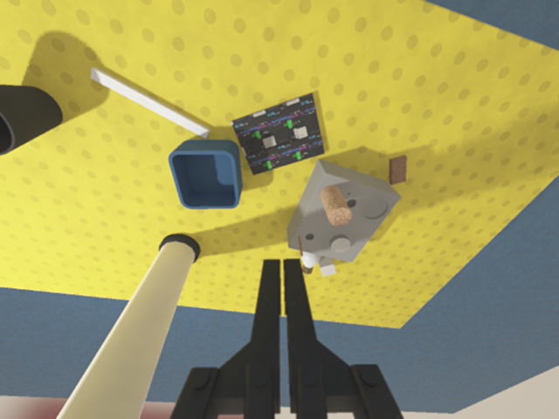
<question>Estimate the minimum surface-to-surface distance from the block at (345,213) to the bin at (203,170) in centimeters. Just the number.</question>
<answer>11.9</answer>
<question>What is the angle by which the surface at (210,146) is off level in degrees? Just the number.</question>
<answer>90</answer>
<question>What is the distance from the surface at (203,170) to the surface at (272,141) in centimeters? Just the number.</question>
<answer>14.1</answer>
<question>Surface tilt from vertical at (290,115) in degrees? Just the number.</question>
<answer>90</answer>
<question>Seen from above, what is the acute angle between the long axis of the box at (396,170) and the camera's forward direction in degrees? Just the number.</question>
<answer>14</answer>
